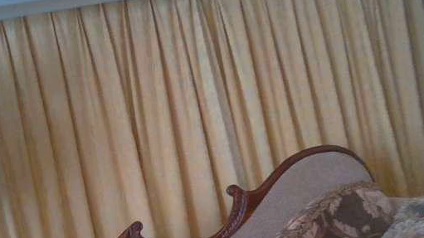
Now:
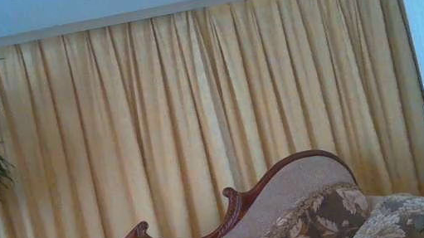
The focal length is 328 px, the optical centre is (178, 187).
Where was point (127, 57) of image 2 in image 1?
[122, 39]
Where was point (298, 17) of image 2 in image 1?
[311, 0]
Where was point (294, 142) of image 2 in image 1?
[303, 137]
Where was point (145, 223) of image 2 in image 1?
[139, 223]
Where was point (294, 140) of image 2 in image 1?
[304, 135]
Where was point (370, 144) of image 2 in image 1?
[385, 141]
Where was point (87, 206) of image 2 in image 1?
[76, 203]
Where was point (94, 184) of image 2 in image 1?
[83, 178]
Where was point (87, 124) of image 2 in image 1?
[77, 112]
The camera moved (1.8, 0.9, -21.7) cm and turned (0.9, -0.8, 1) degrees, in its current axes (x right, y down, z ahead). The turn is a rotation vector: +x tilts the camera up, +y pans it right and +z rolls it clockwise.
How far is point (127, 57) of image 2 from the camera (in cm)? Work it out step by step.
Match in image 1: (122, 39)
Lens distortion: small
With the camera's turn undone = (122, 39) rotated by (-0.9, 0.8, -1) degrees = (125, 46)
Shift in y = 46 − 57 = -11 px
Pixels from centre = 46 − 187 = -141 px
Depth = (focal length × move down − pixels from centre × move ahead) / shift = (328 × 0.9 − (-141) × (-21.7)) / (-11) = (295.2 − 3059.7) / (-11) = -2764.5 / (-11) = 251.3 cm
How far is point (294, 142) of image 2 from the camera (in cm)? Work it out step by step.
Match in image 1: (303, 137)
Lens distortion: small
With the camera's turn undone = (303, 137) rotated by (-0.9, 0.8, -1) degrees = (307, 140)
Shift in x = 307 − 294 = 13 px
Pixels from centre = 307 − 178 = 129 px
Depth = (focal length × move right − pixels from centre × move ahead) / shift = (328 × 1.8 − 129 × (-21.7)) / 13 = (590.4 − (-2799.3)) / 13 = 3389.7 / 13 = 260.7 cm
